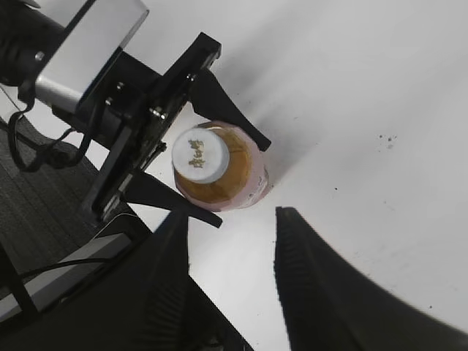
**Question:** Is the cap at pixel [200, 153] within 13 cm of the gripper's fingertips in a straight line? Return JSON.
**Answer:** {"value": true}

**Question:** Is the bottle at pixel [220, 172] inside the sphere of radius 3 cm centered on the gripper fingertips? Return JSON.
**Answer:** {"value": false}

